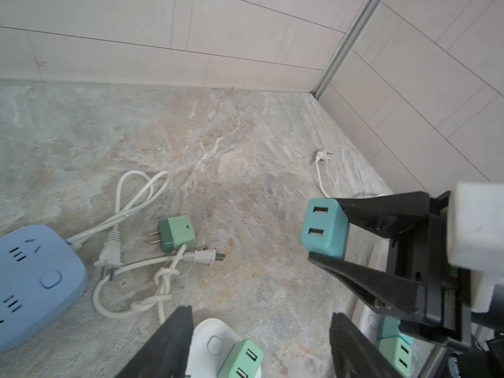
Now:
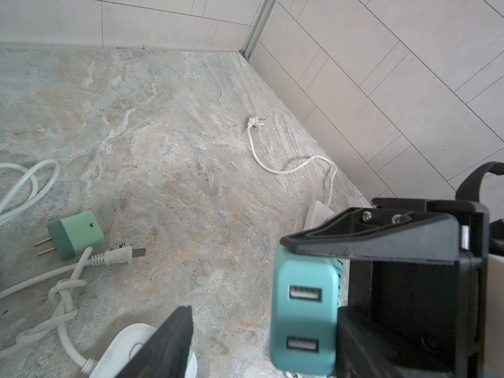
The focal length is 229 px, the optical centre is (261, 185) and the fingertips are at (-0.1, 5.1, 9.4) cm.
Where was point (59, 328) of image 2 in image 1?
[159, 305]
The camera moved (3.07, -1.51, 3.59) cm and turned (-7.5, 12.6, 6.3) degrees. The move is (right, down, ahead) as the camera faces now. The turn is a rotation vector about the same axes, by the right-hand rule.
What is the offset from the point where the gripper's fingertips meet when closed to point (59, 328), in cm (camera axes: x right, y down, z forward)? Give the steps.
Same point in image 1: (159, 305)
Lens distortion: small
With the camera's turn undone = (159, 305) rotated by (7.5, -12.6, -6.3) degrees = (114, 295)
Shift in x = 114 - 59 = 55 px
Pixels from centre = 114 - 261 = -147 px
Depth = (focal length · move right - pixels from centre · move ahead) / shift = (229 · 3.07 - (-147) · 3.59) / 55 = (703.03 - (-527.73)) / 55 = 1230.76 / 55 = 22.4 cm
Right of the camera ≈ -19.7 cm
Down from the camera ≈ 13.0 cm
Offset = (right, down, depth) - fingertips = (-19.7, 13.0, 22.4) - (-0.1, 5.1, 9.4) = (-19.6, 7.9, 13.0) cm
Is that point where the fingertips would close? no
